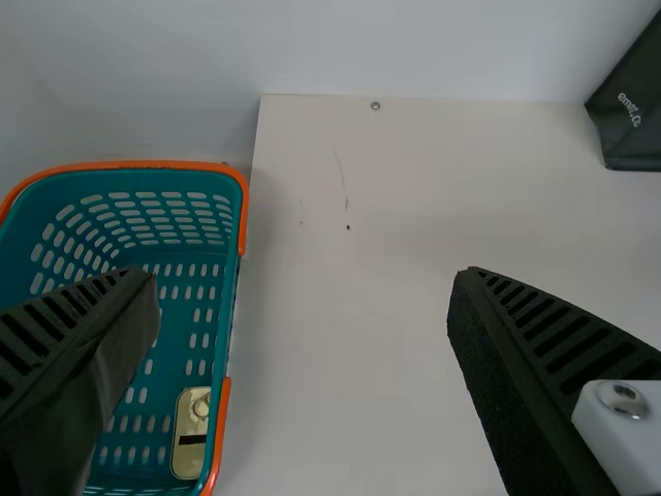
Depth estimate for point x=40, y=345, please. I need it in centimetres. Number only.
7.8
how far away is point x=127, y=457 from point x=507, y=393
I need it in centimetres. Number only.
53.4
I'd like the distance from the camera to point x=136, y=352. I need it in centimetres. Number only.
9.9
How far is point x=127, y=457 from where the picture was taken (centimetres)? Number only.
47.5
